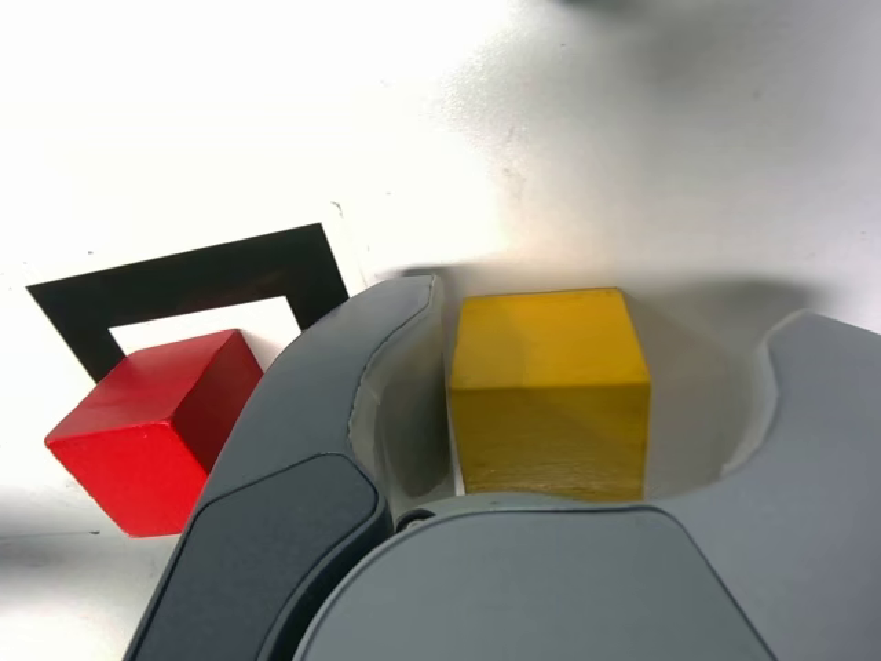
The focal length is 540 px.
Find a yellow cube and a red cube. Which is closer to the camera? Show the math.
Yellow cube: at (551, 391), depth ≈ 10.6 cm
Red cube: at (153, 428), depth ≈ 12.6 cm
Compare the depths: 10.6 < 12.6
Closer to the camera: yellow cube
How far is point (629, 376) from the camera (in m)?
0.104
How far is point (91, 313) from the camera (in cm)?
16.2
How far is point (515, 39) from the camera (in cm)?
10.9
